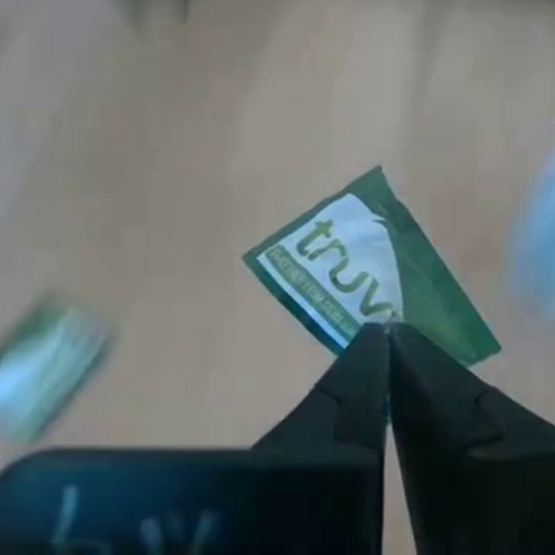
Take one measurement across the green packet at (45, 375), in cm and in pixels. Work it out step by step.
Actual span ~ 4.0 cm
Endpoints: (4, 340), (72, 398)
Span in pixels = sqrt((72 - 4)**2 + (398 - 340)**2) = 89 px
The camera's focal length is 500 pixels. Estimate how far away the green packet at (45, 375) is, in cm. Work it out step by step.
Depth = focal length * actual span / span in pixels = 500 * 4.0 / 89 = 22.5 cm
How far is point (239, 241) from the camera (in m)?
0.256
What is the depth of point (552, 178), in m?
0.219
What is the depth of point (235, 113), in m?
0.292
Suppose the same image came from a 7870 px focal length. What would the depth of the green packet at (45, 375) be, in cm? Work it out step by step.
Depth = focal length * actual span / span in pixels = 7870 * 4.0 / 89 = 353.7 cm
